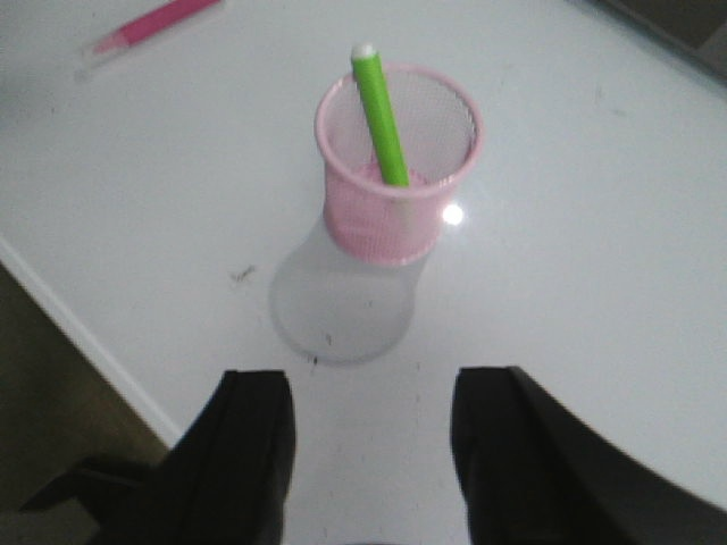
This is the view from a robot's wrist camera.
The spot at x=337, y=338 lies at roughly 34.3cm from the camera.
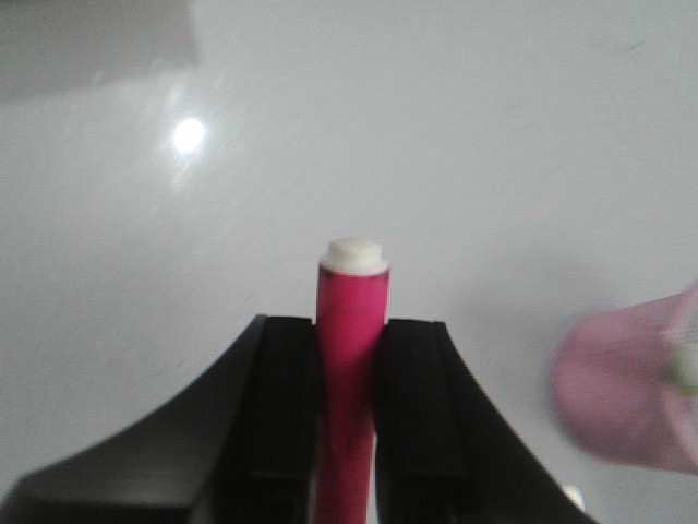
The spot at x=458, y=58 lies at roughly 32.9cm from the camera.
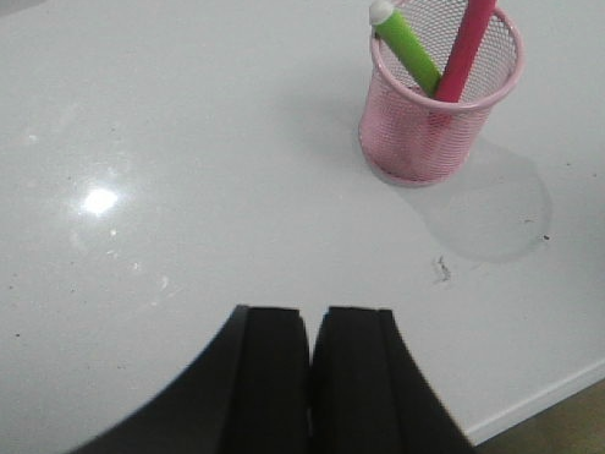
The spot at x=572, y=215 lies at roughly 41.5cm from the camera.
